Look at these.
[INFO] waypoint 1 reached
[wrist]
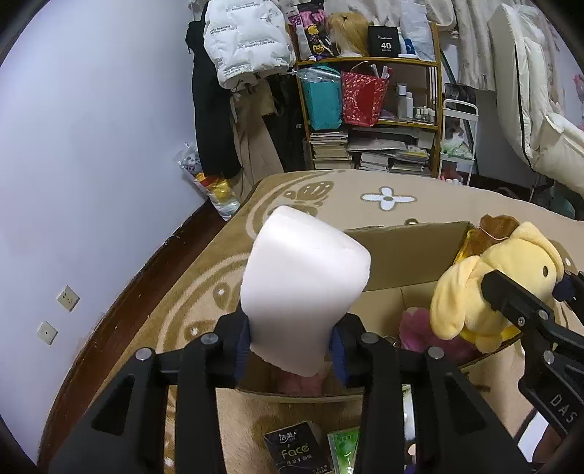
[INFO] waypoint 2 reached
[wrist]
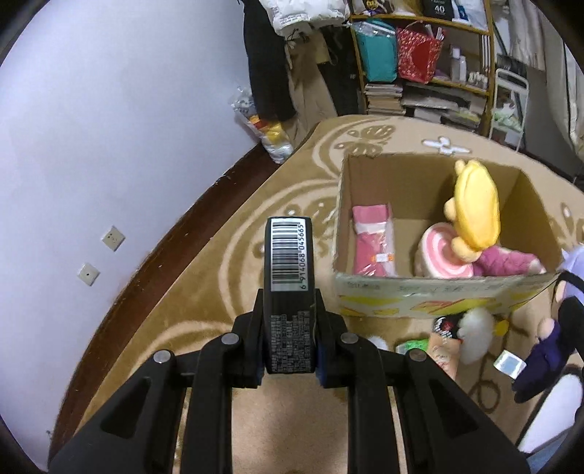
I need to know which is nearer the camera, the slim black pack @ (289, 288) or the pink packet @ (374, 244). It's the slim black pack.
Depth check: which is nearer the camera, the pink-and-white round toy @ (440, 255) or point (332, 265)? Point (332, 265) is nearer the lens.
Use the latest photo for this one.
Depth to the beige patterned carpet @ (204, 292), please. Its depth is about 30.3cm.
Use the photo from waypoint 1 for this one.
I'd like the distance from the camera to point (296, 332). I'd estimate 9.3cm.
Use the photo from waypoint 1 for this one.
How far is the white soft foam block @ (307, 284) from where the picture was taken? The depth is 8.6cm.
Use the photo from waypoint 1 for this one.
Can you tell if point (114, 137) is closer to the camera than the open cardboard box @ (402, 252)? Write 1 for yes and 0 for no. 0
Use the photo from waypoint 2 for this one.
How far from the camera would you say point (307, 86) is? Estimated at 90.7cm.
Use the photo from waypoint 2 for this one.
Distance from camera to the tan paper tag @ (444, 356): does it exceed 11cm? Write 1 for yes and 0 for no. 1
